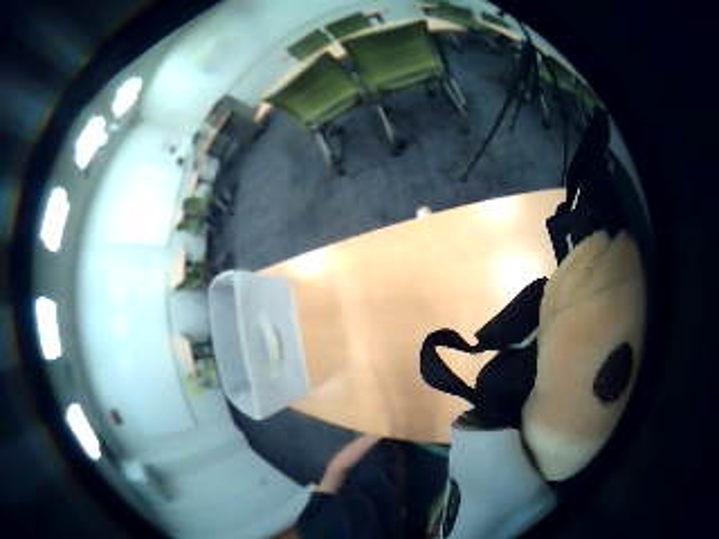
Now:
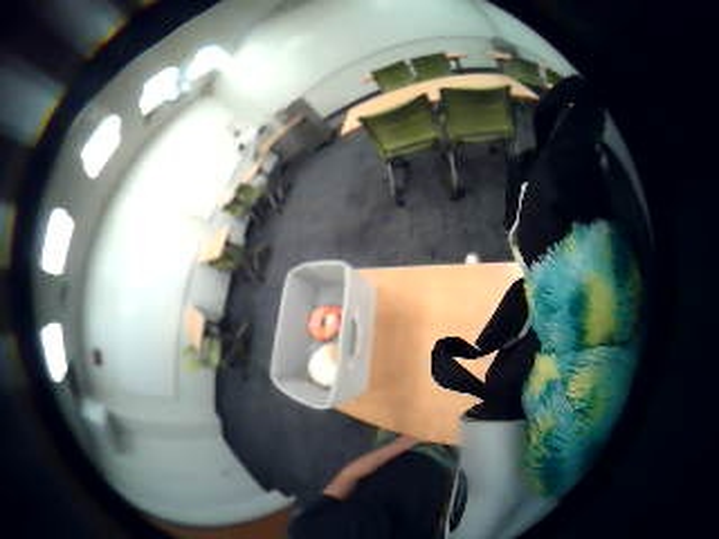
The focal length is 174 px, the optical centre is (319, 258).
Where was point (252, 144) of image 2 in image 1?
[190, 155]
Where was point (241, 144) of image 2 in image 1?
[179, 159]
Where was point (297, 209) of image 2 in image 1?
[247, 207]
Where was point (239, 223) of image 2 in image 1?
[196, 238]
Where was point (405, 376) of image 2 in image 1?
[341, 374]
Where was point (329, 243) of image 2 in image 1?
[281, 233]
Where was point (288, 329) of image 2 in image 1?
[226, 344]
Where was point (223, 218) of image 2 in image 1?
[181, 238]
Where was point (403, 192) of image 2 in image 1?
[341, 160]
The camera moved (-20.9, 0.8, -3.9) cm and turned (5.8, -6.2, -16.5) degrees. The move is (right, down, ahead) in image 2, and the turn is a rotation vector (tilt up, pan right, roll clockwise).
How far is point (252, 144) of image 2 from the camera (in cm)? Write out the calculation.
In image 1: (190, 155)
Lens distortion: too large to triangulate
Depth ≈ 303.5 cm
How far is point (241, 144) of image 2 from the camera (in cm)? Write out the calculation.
In image 1: (179, 159)
Lens distortion: too large to triangulate
Depth ≈ 291.2 cm
